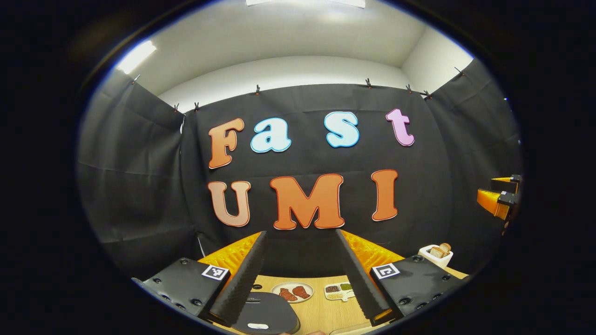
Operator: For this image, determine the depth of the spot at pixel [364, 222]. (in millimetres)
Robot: Depth: 642 mm.
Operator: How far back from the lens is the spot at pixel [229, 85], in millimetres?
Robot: Estimated at 993 mm.
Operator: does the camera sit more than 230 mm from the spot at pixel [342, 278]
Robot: Yes.
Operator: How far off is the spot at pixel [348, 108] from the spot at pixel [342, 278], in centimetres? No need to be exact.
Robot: Somewhere around 108 cm.
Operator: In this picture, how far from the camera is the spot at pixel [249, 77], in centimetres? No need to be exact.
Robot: The spot at pixel [249, 77] sits about 100 cm away.
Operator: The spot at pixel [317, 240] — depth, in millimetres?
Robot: Roughly 664 mm from the viewpoint.
